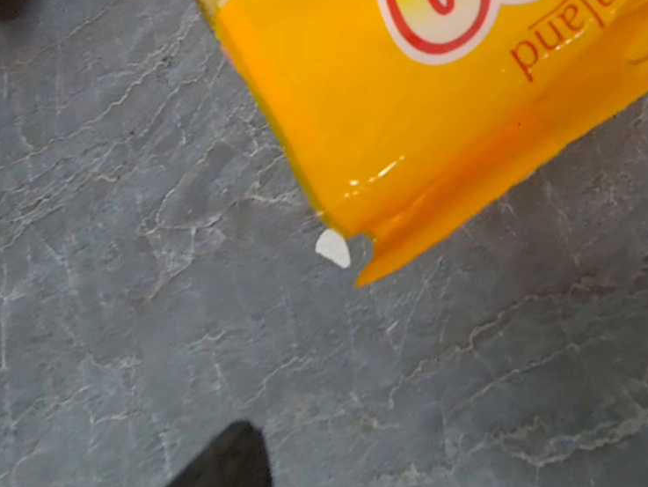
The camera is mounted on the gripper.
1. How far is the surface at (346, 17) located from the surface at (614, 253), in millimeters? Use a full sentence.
The surface at (346, 17) and the surface at (614, 253) are 85 millimeters apart.
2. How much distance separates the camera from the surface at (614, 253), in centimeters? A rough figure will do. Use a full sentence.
Seen from the camera, the surface at (614, 253) lies at a depth of 14 centimeters.
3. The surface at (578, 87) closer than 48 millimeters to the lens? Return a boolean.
False
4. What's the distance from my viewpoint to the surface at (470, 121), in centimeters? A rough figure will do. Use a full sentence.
The surface at (470, 121) appears at a camera distance of 11 centimeters.
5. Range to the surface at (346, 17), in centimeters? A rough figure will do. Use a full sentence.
Seen from the camera, the surface at (346, 17) lies at a depth of 12 centimeters.
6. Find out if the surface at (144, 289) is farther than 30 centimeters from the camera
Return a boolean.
False
